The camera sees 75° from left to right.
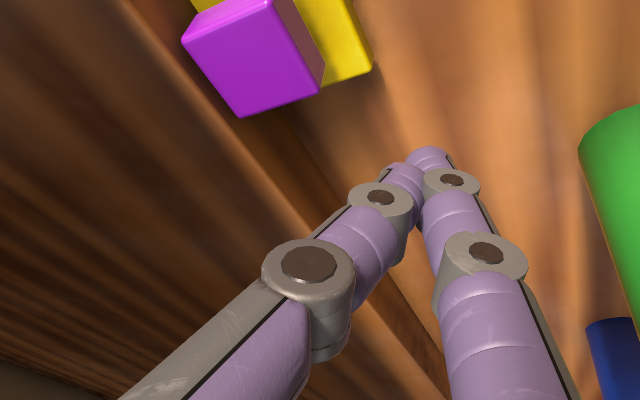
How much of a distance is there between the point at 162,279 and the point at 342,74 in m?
0.18

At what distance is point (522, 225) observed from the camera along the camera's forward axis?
0.775ft

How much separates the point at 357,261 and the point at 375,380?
1.025 feet

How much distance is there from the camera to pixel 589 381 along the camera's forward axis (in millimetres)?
402

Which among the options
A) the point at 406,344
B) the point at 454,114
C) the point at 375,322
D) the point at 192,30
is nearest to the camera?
the point at 192,30

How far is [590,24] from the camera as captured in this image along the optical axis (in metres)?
0.15

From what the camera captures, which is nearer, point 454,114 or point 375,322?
point 454,114

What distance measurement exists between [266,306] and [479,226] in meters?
0.06

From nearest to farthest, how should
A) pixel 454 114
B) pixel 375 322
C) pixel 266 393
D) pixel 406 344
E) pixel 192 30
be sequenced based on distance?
pixel 266 393
pixel 192 30
pixel 454 114
pixel 375 322
pixel 406 344

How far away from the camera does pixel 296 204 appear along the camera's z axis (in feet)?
0.63

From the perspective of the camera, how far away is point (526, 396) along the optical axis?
0.06 meters

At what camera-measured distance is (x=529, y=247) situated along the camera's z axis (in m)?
0.25

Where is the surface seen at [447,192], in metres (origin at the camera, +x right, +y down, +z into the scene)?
(0.035, -0.002, 0.114)

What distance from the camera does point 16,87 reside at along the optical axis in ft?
0.50

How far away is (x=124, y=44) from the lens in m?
0.13

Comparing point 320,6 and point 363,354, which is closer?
point 320,6

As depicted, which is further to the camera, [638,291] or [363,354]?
[363,354]

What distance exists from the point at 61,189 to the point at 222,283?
10.2 centimetres

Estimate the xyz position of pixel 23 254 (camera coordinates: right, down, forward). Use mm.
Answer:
(-188, 35, 265)

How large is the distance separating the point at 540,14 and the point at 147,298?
0.28 metres

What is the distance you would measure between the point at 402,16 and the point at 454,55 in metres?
0.03

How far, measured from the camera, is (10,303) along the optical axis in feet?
1.12

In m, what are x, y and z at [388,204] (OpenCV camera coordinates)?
(0.018, 0.001, 0.107)
